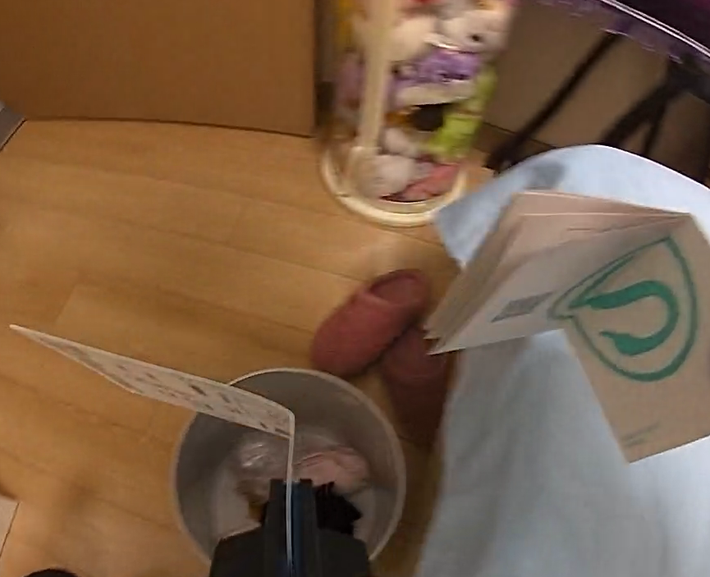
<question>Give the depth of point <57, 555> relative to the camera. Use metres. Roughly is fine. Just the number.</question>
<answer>0.61</answer>
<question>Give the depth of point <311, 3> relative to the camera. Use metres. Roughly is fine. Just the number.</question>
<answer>0.77</answer>
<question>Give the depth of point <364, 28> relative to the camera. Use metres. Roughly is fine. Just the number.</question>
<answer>0.65</answer>
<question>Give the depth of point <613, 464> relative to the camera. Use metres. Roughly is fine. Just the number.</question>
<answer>0.26</answer>
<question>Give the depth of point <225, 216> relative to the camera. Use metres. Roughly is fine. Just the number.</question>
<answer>0.95</answer>
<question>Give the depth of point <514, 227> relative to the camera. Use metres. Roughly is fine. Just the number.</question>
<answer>0.12</answer>
